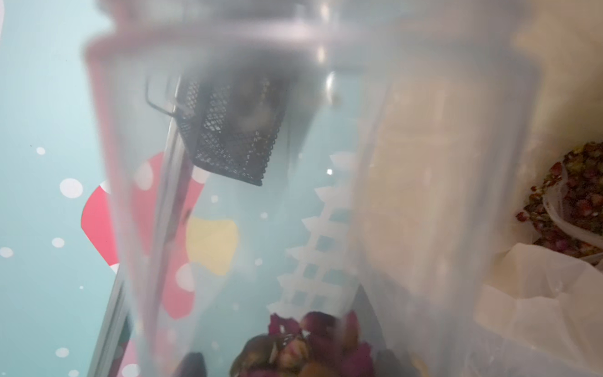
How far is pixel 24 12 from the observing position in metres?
0.349

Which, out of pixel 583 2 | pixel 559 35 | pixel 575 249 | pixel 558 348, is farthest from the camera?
pixel 575 249

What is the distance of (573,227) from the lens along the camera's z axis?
307 millimetres

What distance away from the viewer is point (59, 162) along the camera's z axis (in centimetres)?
40.2

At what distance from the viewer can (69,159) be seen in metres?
0.405

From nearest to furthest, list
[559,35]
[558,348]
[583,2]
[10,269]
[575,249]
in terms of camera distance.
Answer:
[558,348] → [583,2] → [559,35] → [575,249] → [10,269]

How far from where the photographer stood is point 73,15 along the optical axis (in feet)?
1.197

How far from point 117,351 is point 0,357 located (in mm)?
161

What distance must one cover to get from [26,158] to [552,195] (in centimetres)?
63.5

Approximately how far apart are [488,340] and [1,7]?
0.542m

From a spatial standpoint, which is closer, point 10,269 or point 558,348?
point 558,348

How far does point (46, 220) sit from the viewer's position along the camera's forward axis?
16.35 inches

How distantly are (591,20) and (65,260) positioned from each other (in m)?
0.630

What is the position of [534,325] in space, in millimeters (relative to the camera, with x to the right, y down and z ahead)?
(99, 55, 134)

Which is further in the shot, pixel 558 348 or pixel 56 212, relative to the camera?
pixel 56 212

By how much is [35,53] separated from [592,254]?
641 millimetres

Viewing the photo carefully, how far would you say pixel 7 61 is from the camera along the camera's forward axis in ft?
1.167

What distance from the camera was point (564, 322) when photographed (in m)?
0.128

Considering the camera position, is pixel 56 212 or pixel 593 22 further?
pixel 56 212

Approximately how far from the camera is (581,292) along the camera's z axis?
0.450 ft

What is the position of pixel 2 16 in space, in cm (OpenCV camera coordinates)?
(-34.8, -18.7, 34.2)

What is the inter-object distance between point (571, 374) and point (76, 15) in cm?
52.2

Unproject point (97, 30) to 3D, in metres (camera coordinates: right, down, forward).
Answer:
(-0.256, -0.184, 0.374)
